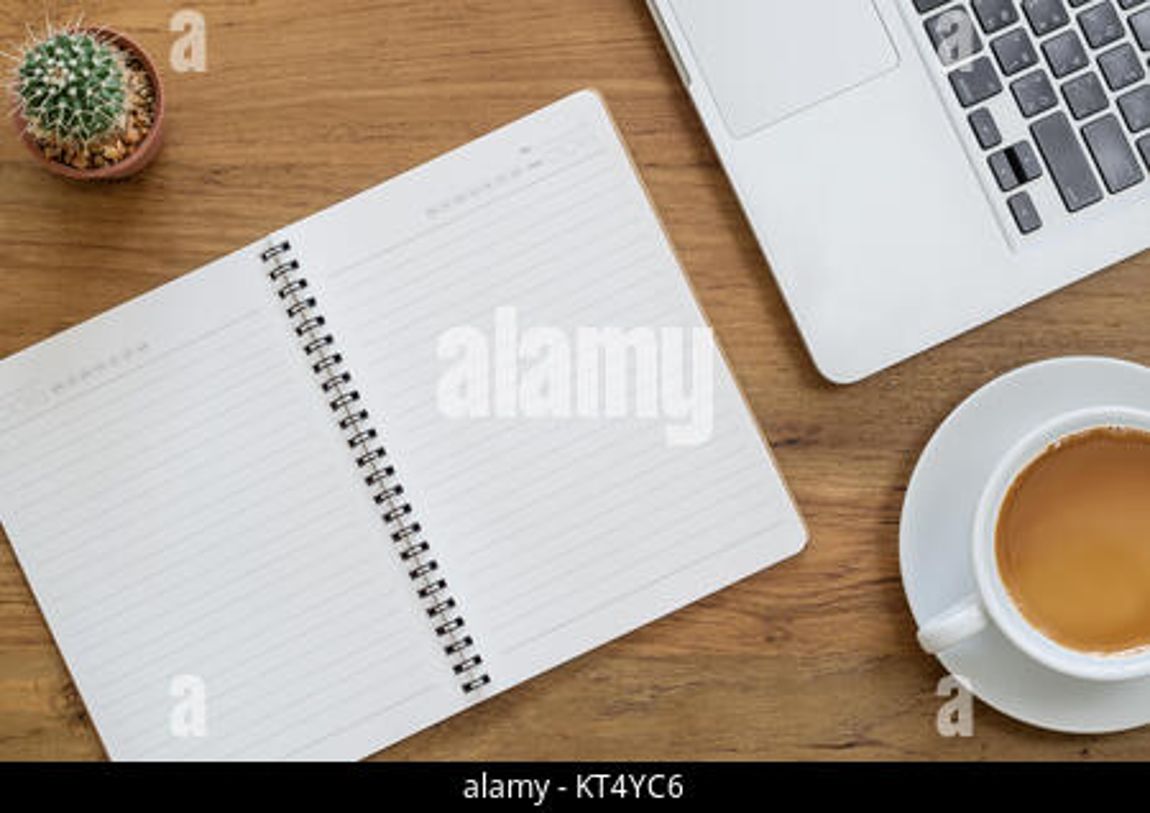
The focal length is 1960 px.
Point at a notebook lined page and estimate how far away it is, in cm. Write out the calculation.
Location: (543, 476)
Edge pixels: (440, 159), (645, 619)
Size in pixels = sqrt((645 - 440)^2 + (619 - 159)^2) = 504 px
Physical size ≈ 21.1 cm
Distance from the camera = focal length * physical size / size in pixels = 1960 * 21.1 / 504 = 82.1 cm
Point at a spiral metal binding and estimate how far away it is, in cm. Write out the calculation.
Location: (374, 466)
Edge pixels: (272, 246), (476, 686)
Size in pixels = sqrt((476 - 272)^2 + (686 - 246)^2) = 485 px
Physical size ≈ 20.2 cm
Distance from the camera = focal length * physical size / size in pixels = 1960 * 20.2 / 485 = 81.6 cm
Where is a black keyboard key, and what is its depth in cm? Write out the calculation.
Location: (1066, 162)
Edge pixels: (1046, 118), (1087, 205)
Size in pixels = sqrt((1087 - 1046)^2 + (205 - 118)^2) = 96 px
Physical size ≈ 3.9 cm
Distance from the camera = focal length * physical size / size in pixels = 1960 * 3.9 / 96 = 79.6 cm
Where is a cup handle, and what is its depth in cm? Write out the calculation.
Location: (951, 625)
Edge pixels: (921, 645), (982, 609)
Size in pixels = sqrt((982 - 921)^2 + (645 - 609)^2) = 71 px
Physical size ≈ 2.8 cm
Distance from the camera = focal length * physical size / size in pixels = 1960 * 2.8 / 71 = 77.3 cm
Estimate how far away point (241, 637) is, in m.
0.82
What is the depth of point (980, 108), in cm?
79.5
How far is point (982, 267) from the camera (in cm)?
80.3
